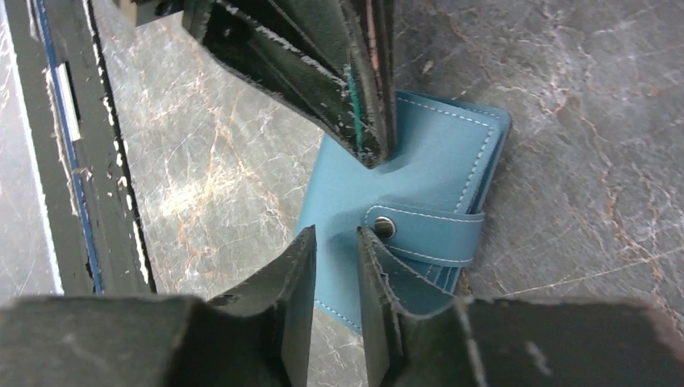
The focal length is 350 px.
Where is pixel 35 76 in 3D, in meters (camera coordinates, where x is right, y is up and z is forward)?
(-0.278, 0.107, 0.315)

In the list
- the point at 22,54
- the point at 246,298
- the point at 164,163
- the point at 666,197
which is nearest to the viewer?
the point at 246,298

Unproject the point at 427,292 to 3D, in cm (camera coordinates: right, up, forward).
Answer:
(2.0, -2.2, 7.9)

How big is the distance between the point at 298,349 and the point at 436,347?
59 millimetres

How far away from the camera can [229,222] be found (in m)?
0.214

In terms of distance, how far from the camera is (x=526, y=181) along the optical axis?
5.51 inches

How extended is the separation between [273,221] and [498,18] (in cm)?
14.7

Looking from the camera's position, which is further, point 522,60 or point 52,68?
point 52,68

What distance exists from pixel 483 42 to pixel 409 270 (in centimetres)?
10.7

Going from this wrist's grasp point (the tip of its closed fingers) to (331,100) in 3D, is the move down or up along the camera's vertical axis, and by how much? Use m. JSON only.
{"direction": "up", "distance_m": 0.051}

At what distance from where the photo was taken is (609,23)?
126mm

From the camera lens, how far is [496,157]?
0.130 m

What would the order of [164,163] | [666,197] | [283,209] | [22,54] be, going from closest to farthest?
[666,197], [283,209], [164,163], [22,54]

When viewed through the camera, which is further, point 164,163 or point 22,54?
point 22,54

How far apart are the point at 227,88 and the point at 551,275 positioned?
19.5 cm

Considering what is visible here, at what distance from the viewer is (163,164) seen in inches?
9.51

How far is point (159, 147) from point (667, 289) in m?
0.278

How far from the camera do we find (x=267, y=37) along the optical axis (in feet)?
0.405

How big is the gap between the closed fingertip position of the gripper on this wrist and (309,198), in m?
0.028

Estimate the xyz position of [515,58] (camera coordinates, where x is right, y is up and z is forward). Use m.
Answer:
(0.071, 0.055, 0.140)

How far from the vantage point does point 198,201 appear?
0.226 metres

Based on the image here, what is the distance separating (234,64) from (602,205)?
14.5 centimetres

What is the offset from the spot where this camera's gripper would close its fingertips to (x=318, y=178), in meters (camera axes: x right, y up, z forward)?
(-0.009, 0.024, 0.016)

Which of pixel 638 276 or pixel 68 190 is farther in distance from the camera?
pixel 68 190

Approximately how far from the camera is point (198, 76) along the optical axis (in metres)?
0.223

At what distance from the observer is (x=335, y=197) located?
0.159 m

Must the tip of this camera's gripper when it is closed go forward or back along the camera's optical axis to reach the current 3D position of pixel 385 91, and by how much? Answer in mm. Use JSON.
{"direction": "back", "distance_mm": 28}
